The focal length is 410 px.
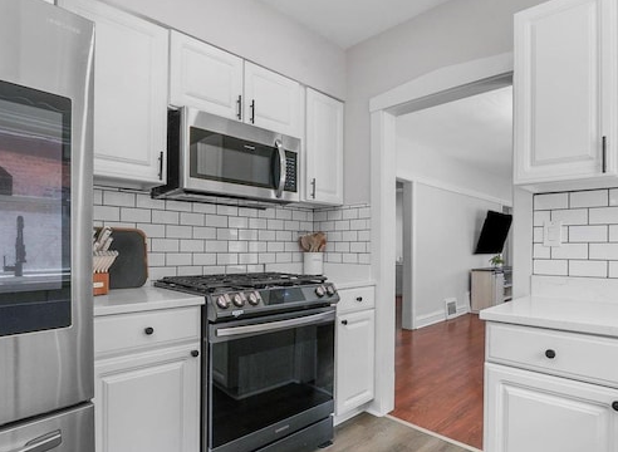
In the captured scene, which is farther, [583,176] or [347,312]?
[347,312]

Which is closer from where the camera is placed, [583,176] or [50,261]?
[50,261]

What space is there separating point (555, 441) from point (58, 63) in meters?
1.82

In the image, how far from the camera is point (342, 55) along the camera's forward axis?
3.04 meters

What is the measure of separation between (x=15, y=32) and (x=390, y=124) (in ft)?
7.33

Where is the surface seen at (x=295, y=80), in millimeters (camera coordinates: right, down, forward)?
(-79, -944, 2706)

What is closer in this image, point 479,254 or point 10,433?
point 10,433

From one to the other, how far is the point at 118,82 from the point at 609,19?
6.77 feet

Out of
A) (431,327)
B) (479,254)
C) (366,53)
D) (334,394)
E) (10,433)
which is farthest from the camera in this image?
(479,254)

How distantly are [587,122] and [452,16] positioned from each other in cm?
120

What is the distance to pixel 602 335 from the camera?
48.4 inches

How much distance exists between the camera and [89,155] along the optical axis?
107 centimetres

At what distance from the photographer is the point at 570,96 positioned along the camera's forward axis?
159 cm

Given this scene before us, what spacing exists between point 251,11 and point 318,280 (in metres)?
1.64

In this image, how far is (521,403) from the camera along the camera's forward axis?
1383 mm

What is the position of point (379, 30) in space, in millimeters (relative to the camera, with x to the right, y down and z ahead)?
(488, -1325, 2788)

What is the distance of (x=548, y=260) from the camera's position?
6.30 feet

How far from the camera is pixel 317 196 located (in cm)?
277

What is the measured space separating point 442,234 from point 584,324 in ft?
15.8

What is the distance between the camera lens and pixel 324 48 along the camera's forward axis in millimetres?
2909

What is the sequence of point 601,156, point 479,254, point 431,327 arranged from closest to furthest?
point 601,156 → point 431,327 → point 479,254

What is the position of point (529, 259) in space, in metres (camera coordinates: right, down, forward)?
(1.11, 0.17, 1.97)

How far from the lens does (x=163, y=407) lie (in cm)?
170
